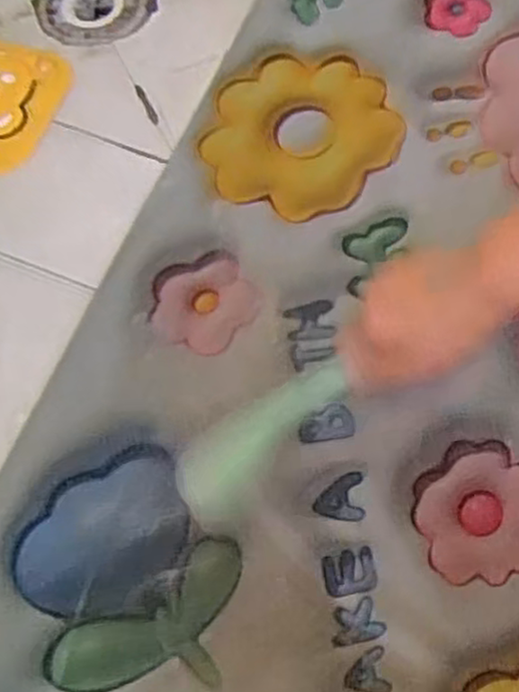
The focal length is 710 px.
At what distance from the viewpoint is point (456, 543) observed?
451 millimetres

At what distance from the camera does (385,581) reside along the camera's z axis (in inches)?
17.57

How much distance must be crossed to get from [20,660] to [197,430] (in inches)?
7.11

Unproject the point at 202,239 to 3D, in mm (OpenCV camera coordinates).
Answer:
(-38, -78, 580)

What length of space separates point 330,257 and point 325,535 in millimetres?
221

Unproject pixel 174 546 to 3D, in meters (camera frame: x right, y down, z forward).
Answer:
(-0.053, 0.135, 0.476)

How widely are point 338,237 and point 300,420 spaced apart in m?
0.160

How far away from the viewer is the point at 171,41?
681 mm

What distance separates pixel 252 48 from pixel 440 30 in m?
0.166

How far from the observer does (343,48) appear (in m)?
0.657

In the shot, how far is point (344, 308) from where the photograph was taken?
21.24 inches

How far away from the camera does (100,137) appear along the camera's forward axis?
2.125 ft

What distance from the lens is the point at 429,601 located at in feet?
1.433

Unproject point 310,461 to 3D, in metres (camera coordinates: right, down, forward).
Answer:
(0.037, 0.082, 0.489)

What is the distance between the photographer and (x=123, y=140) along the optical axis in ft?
2.114

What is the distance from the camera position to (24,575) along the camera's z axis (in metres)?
0.476
